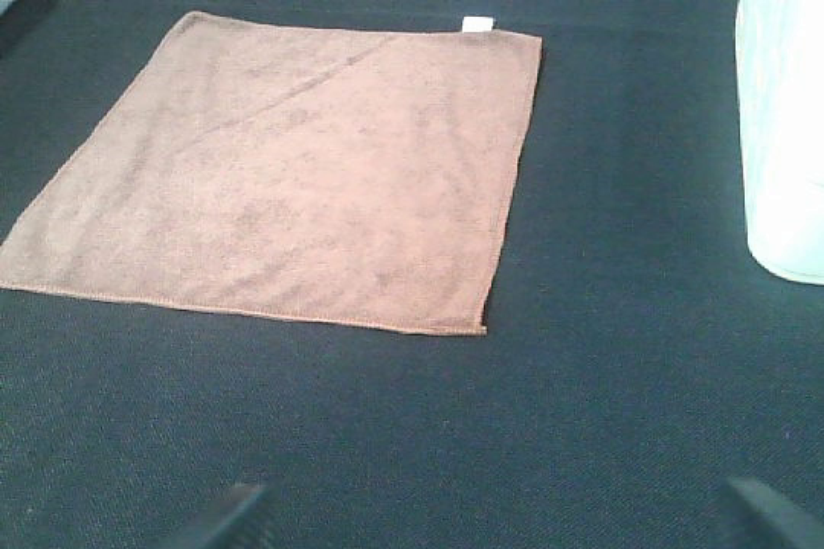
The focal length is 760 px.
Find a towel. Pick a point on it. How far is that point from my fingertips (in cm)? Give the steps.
Where the fingertips would meet: pixel (489, 538), depth ≈ 12.0 cm
Towel: pixel (290, 174), depth ≈ 53.9 cm
Forward = object depth - fingertip depth = 53.9 - 12.0 = 41.9 cm
Right of the fingertips ≈ -14.0 cm
Down from the fingertips ≈ -14.8 cm
Distance = √(forward² + right² + down²) = √(41.9² + (-14.0)² + (-14.8)²) = 46.6 cm
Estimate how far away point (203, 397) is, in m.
0.423
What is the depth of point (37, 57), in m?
0.640
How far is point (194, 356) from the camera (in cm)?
44.1
